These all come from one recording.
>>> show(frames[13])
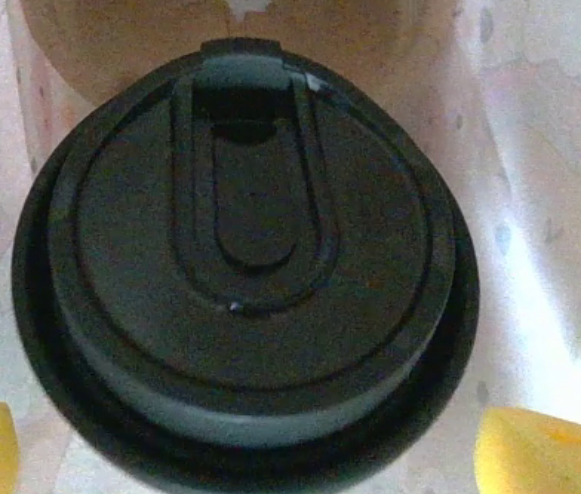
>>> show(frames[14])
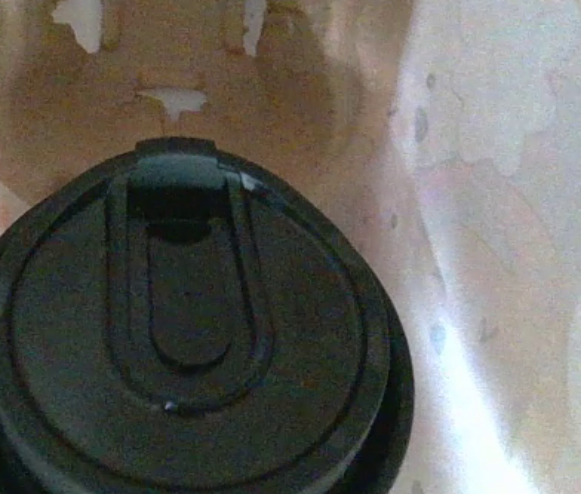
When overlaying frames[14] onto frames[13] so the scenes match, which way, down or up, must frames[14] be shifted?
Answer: Up
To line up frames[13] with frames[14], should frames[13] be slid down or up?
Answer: Down
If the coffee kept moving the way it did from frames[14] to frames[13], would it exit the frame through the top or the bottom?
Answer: The top
